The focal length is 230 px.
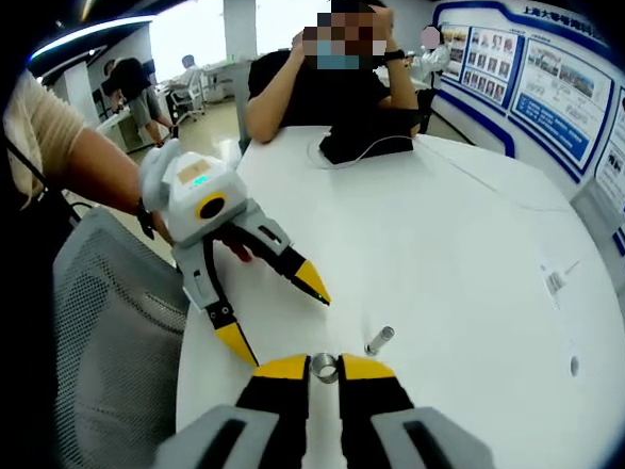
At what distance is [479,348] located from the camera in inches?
7.39

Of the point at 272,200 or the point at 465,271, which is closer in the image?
the point at 465,271

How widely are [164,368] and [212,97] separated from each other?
4626 mm

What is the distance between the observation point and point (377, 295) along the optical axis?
245mm

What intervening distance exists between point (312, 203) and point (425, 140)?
1.426 ft

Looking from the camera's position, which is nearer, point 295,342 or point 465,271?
point 295,342

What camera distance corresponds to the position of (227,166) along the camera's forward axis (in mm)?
158

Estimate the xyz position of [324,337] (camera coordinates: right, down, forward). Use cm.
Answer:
(1.1, 10.6, 21.4)

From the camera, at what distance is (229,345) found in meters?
0.17

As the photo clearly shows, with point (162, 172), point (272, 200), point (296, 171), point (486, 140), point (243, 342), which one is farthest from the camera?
point (486, 140)

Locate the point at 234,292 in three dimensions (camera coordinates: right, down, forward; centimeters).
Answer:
(-9.3, 6.8, 25.0)

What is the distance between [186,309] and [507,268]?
484 millimetres

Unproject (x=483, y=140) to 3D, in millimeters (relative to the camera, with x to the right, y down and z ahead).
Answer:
(2178, -1276, 2086)

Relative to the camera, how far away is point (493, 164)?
0.50 meters

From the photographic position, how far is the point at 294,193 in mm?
371

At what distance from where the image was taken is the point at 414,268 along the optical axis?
269 mm

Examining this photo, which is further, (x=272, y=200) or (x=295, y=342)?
(x=272, y=200)

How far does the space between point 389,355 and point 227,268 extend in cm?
21.9

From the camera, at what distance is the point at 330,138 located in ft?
1.33

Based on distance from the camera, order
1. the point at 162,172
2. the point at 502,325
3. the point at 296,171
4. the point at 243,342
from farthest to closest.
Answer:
the point at 296,171 > the point at 502,325 > the point at 243,342 > the point at 162,172

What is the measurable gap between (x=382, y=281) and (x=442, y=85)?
13.695 feet

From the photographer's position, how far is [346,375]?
0.08 m

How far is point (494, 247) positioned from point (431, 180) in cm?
18.8
